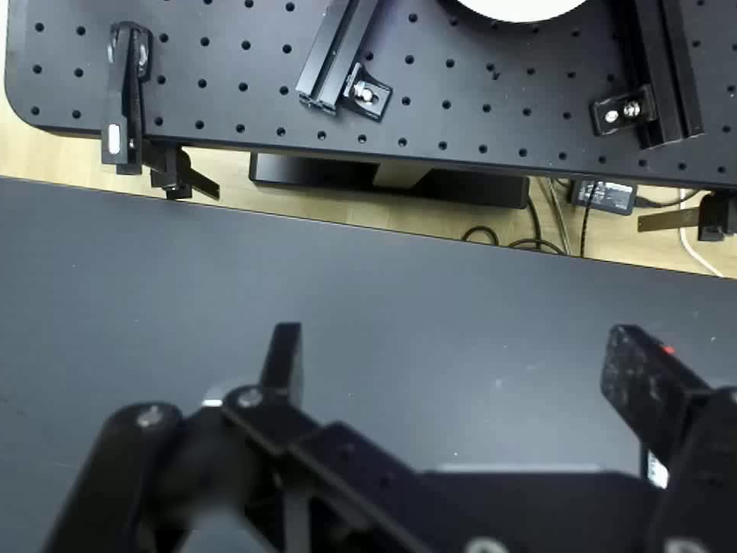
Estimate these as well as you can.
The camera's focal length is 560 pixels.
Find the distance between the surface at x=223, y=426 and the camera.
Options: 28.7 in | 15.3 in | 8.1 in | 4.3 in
4.3 in
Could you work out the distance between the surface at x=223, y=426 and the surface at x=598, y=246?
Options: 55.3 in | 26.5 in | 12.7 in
55.3 in
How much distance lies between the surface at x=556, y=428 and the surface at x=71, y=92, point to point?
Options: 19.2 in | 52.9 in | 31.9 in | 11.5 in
19.2 in
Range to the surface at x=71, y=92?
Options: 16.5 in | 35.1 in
16.5 in
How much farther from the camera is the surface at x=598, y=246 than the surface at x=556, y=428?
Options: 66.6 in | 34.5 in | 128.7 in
34.5 in
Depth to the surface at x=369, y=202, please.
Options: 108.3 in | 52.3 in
52.3 in
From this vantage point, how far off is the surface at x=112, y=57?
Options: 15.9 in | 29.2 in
15.9 in
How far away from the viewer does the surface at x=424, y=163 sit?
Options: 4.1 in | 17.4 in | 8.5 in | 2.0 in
17.4 in
